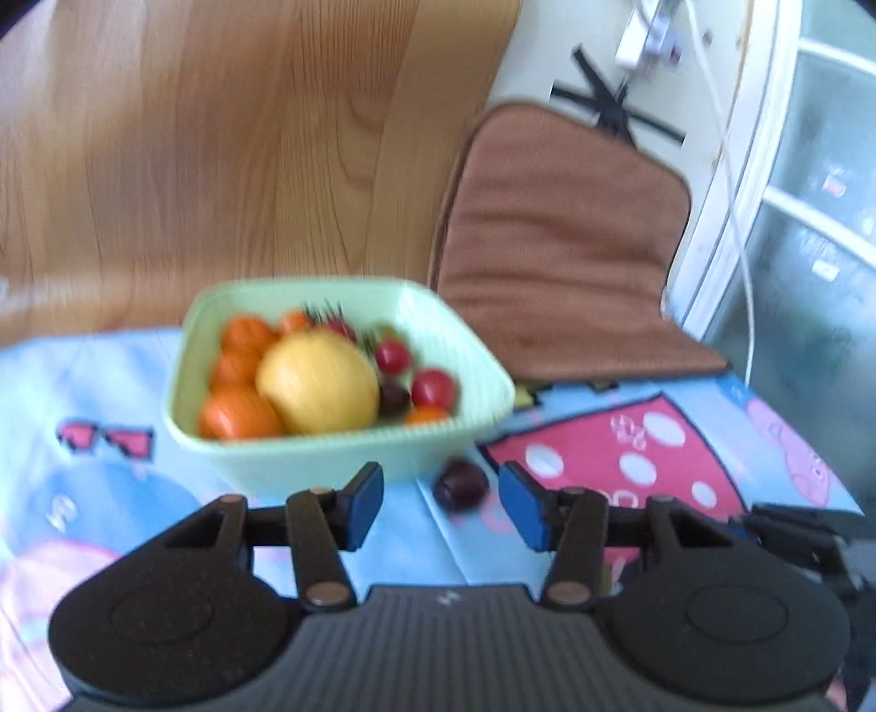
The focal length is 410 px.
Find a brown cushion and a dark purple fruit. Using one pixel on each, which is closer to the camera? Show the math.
Brown cushion: pixel (564, 247), depth ≈ 42.7 cm
Dark purple fruit: pixel (461, 485), depth ≈ 19.0 cm
Compare the depths: 19.0 < 42.7
Answer: dark purple fruit
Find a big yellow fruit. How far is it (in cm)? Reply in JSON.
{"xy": [321, 384], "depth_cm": 18.1}
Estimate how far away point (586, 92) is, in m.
0.336
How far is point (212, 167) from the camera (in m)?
0.259
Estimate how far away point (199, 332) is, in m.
0.208
